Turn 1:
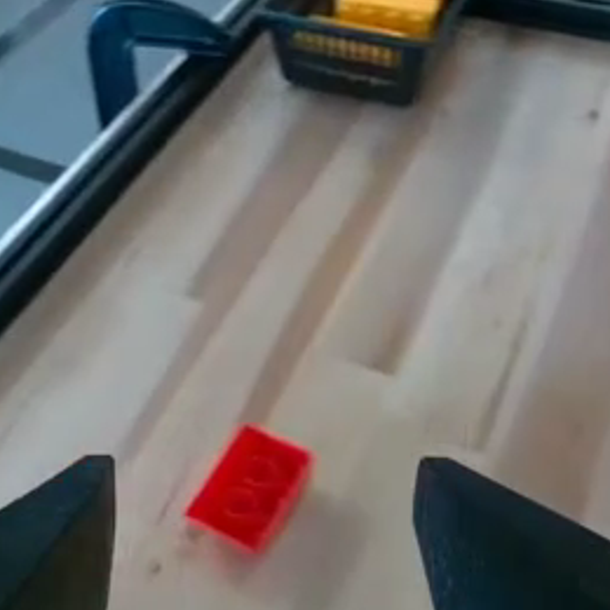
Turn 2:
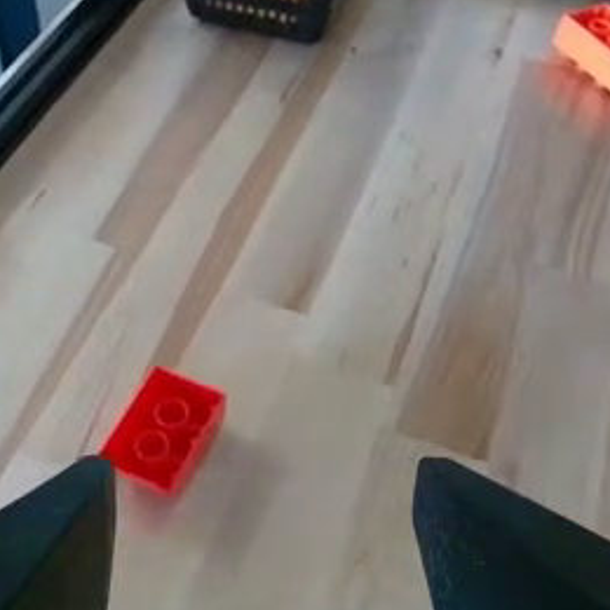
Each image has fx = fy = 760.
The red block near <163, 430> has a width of 0.036 metres.
